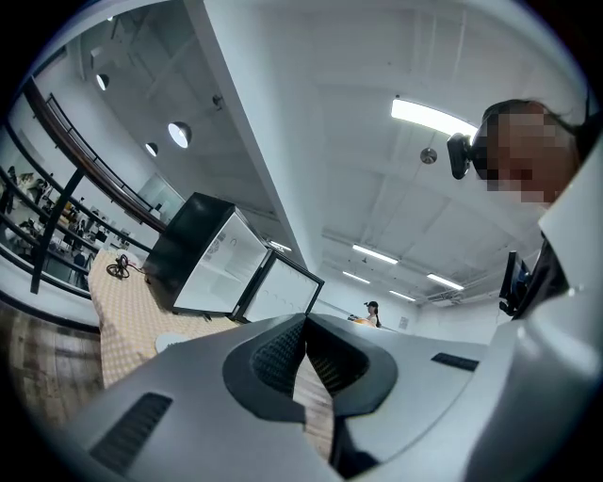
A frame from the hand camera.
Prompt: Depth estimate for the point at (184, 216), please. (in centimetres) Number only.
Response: 54.0

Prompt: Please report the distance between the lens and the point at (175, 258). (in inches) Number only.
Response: 17.5

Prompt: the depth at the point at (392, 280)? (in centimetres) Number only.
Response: 565.3

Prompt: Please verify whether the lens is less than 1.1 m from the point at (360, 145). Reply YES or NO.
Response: NO

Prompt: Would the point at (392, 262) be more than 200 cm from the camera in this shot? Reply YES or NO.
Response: YES

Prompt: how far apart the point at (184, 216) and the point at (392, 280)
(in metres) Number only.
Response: 7.041

